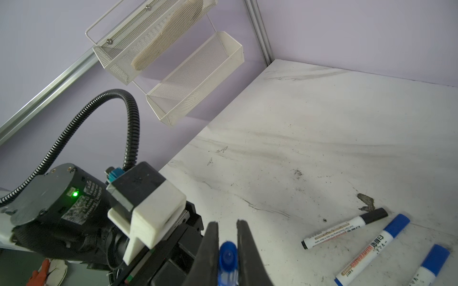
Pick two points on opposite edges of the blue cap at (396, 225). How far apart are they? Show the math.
True size ≈ 3.5 cm
Edge pixels: (389, 233), (405, 216)
Size in the image = √((405 - 389)² + (233 - 216)²) = 23 px
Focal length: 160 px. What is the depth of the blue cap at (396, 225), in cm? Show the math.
Distance from the camera = focal length × true size / size in the image = 160 × 3.5 / 23 = 24.3 cm
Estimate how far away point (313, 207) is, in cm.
31.1
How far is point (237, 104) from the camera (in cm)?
64.3
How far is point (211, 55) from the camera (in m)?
0.571
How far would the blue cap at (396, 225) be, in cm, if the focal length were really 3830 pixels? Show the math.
Distance from the camera = focal length × true size / size in the image = 3830 × 3.5 / 23 = 582.8 cm
